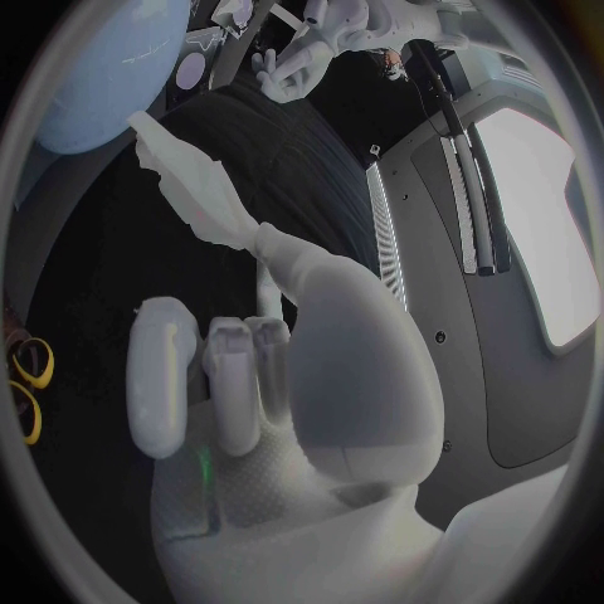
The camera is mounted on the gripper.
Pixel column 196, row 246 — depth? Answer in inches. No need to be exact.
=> 22 in
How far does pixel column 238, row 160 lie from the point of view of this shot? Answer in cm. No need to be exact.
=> 78 cm
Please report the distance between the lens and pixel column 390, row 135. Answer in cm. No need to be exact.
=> 184 cm
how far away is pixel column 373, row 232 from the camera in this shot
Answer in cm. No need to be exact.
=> 179 cm
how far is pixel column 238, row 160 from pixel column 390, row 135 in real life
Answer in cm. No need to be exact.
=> 244 cm
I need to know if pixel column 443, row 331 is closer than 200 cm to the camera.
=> Yes
